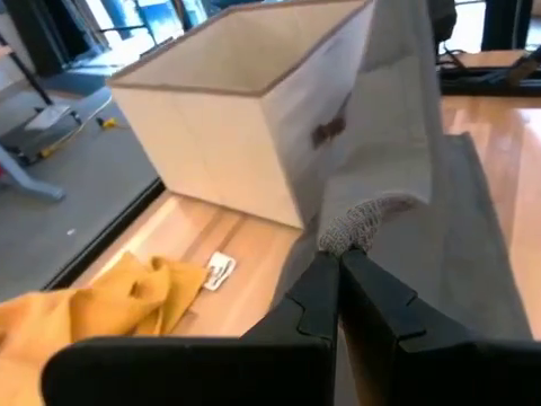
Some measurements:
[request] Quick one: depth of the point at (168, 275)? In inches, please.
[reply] 18.4 inches
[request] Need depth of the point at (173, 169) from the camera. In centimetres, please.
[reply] 58.2 centimetres
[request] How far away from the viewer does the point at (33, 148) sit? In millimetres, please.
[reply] 2952 millimetres
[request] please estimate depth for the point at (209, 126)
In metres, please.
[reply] 0.441 metres
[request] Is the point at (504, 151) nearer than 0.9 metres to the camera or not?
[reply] yes
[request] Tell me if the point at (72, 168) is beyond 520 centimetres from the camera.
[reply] no
